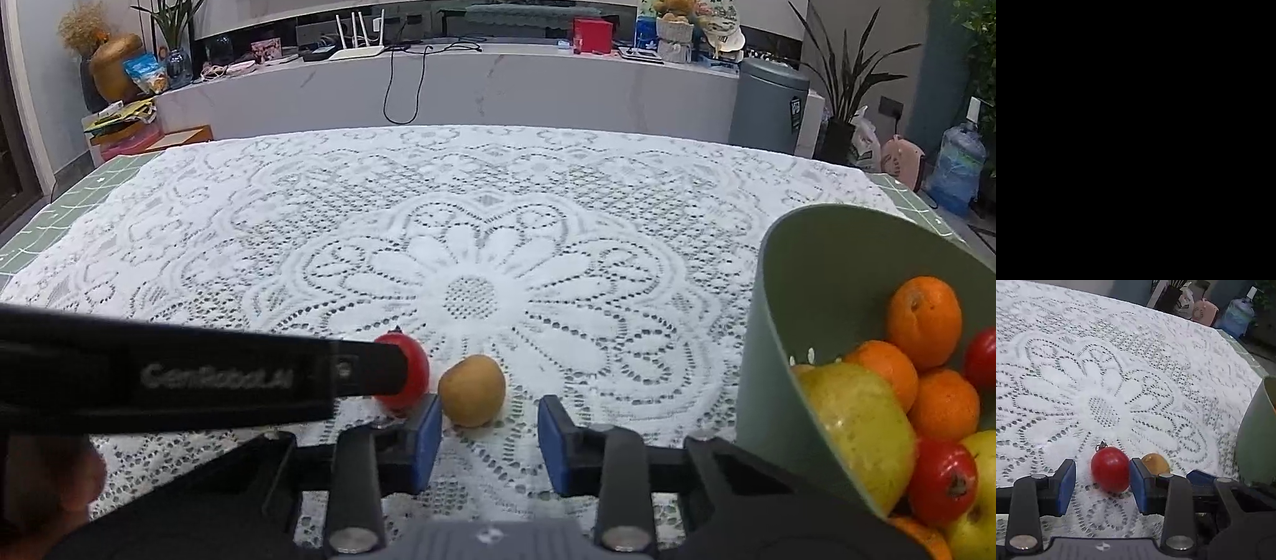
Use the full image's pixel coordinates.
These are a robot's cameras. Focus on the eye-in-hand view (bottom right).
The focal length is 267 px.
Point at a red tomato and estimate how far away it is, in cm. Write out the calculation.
Location: (1110, 472)
Opposite edges: (1103, 490), (1119, 449)
Apparent span = √((1119 - 1103)² + (490 - 449)²) = 44 px
Real span ≈ 2.9 cm
Distance from the camera = focal length × real span / apparent span = 267 × 2.9 / 44 = 17.6 cm
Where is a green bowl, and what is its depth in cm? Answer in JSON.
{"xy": [1265, 446], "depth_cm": 19.1}
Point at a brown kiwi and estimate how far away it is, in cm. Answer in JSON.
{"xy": [1155, 463], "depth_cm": 18.0}
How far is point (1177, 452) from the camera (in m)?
0.234
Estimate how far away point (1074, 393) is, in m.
0.236
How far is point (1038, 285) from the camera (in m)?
0.396
